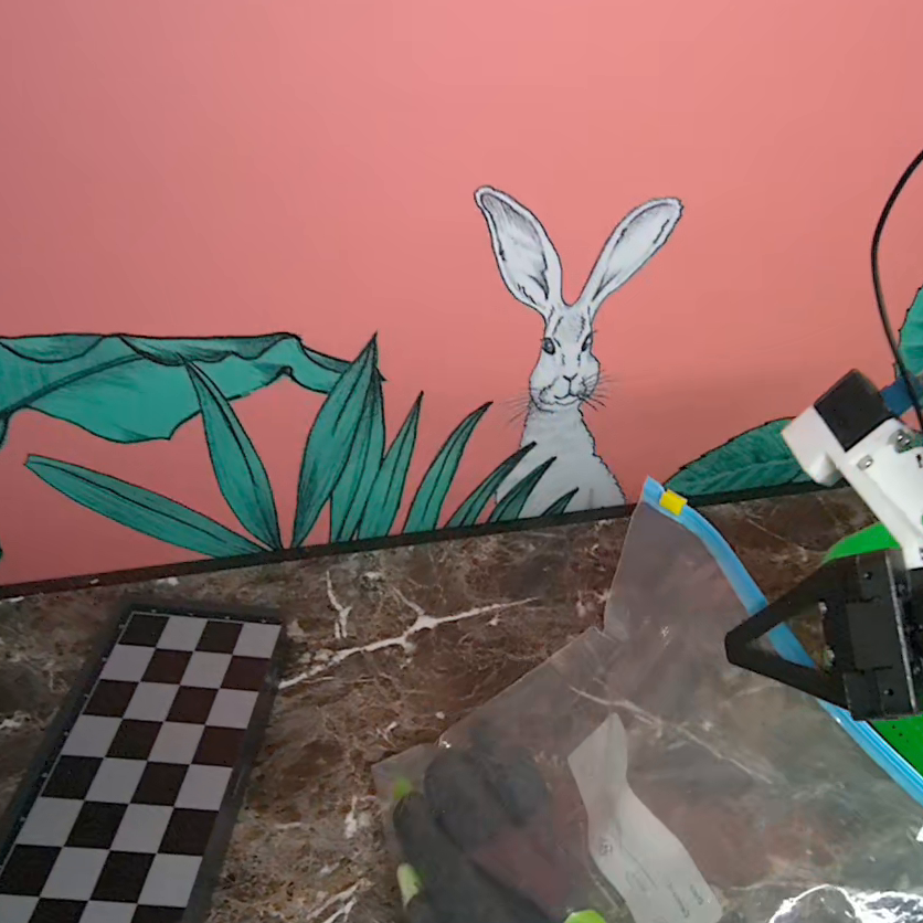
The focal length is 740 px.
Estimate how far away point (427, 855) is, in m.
0.486
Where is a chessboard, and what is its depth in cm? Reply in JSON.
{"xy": [98, 868], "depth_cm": 43.9}
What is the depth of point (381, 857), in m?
0.498
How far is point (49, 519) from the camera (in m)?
0.604
